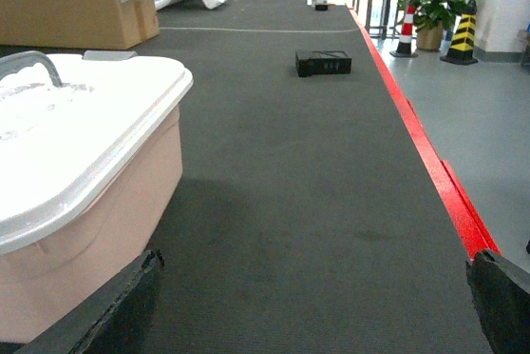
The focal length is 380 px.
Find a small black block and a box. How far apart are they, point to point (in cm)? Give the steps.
Small black block: at (322, 63), depth ≈ 95.6 cm
Box: at (74, 233), depth ≈ 25.7 cm
Gap in the image plane ≈ 40.6 cm
Depth gap = 95.6 − 25.7 = 69.9 cm
Distance = √(gap in the image plane² + depth gap²) = √(40.6² + 69.9²) = 80.8 cm
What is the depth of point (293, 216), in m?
0.47
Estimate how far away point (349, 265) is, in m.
0.40
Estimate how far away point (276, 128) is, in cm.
69.2
